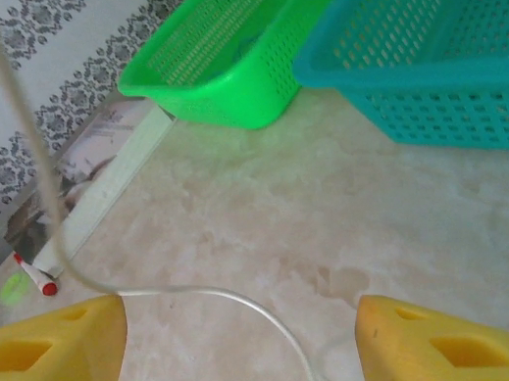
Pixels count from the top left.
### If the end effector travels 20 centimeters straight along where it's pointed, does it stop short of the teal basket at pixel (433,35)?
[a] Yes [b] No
[a]

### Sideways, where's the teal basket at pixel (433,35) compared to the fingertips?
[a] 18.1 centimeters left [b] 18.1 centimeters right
[b]

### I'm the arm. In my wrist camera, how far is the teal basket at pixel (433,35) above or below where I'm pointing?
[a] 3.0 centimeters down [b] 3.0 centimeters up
[b]

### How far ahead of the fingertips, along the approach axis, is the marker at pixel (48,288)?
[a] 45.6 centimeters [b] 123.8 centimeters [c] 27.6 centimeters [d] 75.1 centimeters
[c]

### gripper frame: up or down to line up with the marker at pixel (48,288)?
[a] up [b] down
[b]

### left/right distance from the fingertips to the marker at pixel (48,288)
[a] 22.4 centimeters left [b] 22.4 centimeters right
[a]

